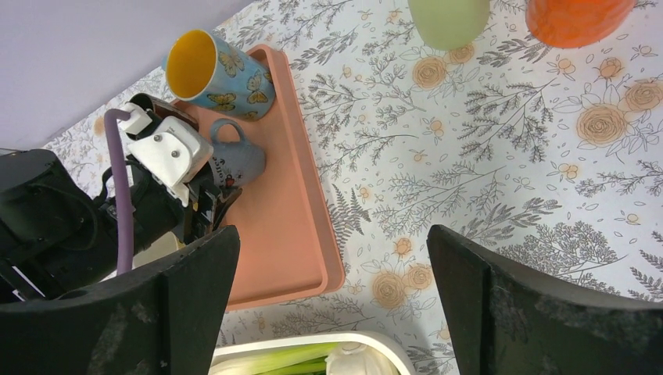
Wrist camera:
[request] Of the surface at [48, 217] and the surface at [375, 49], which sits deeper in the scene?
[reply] surface at [375, 49]
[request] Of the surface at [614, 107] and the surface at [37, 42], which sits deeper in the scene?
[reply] surface at [37, 42]
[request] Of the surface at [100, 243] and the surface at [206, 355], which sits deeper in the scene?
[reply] surface at [100, 243]
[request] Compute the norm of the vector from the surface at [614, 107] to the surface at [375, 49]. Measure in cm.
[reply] 26.4
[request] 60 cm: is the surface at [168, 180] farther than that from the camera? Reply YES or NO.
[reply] NO
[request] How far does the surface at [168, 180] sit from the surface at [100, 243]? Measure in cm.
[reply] 7.2
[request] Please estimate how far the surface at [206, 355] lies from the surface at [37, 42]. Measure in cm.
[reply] 62.2
